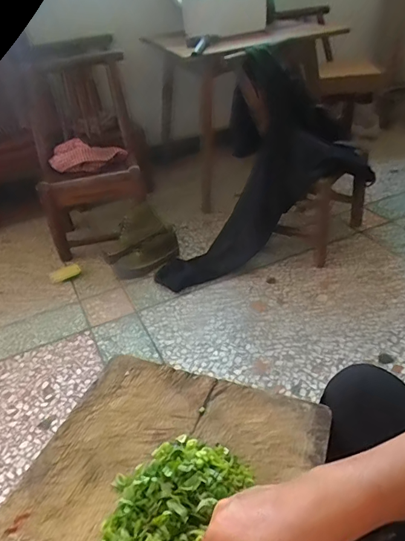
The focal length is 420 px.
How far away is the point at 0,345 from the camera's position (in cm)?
123.9

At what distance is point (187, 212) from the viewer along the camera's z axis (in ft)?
5.61

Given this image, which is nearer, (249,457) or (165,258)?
(249,457)

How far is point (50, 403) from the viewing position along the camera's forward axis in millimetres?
1067

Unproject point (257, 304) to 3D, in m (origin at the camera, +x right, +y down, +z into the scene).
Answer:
(0.165, 0.101, 1.277)

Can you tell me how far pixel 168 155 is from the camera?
1.74 meters

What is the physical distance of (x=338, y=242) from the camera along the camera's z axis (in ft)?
4.71

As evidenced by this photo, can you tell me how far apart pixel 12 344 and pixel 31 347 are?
62 mm

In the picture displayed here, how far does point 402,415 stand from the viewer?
52.9 cm

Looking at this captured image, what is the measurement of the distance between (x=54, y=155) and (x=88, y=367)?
0.77 metres

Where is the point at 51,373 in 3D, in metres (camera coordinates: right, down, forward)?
(-0.410, 0.278, 1.142)

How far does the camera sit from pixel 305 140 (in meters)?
1.16

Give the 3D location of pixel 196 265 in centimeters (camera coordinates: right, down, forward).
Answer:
(-1.9, -1.5, 140.6)

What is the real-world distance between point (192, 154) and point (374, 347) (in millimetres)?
978

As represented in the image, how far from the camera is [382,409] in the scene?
0.54 meters

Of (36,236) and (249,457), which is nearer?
(249,457)

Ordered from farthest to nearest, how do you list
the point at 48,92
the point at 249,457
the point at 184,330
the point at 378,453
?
the point at 48,92 → the point at 184,330 → the point at 249,457 → the point at 378,453

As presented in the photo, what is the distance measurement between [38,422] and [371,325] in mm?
902

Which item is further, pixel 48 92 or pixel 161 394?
pixel 48 92

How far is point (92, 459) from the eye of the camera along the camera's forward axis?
0.51 metres

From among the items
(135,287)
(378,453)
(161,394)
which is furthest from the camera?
(135,287)

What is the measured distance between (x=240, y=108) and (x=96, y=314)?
772 mm

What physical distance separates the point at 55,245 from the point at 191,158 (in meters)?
0.61
